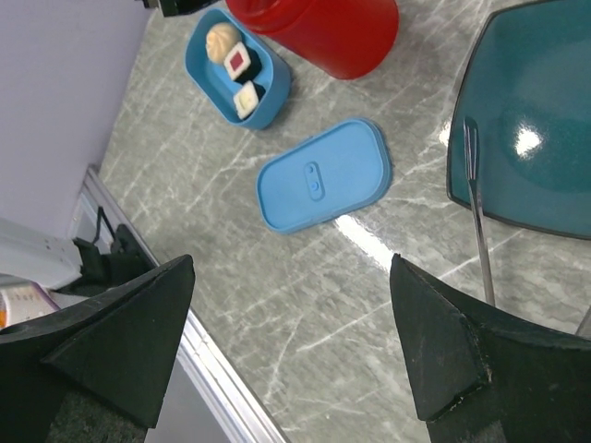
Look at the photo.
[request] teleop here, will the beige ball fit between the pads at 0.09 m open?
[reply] Yes.
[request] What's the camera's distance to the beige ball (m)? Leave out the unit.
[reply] 0.500
